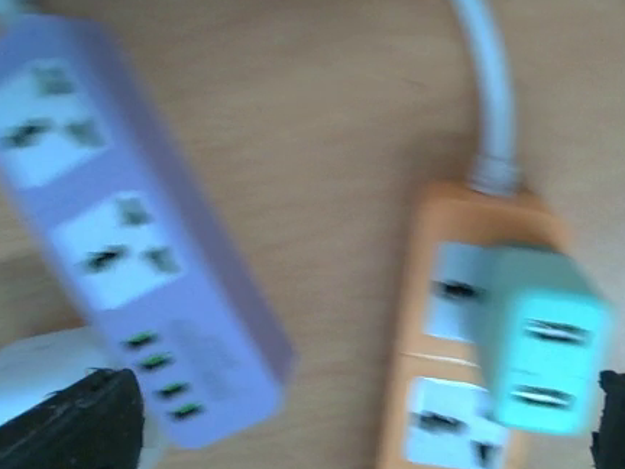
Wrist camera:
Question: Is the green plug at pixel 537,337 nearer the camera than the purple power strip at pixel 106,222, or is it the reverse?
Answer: The green plug.

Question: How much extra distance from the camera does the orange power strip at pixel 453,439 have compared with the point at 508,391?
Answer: My estimate is 0.056 metres.

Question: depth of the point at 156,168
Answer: Close to 0.194 metres.

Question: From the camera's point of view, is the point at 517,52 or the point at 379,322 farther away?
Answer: The point at 379,322 is farther.

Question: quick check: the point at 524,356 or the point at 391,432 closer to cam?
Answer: That would be the point at 524,356.

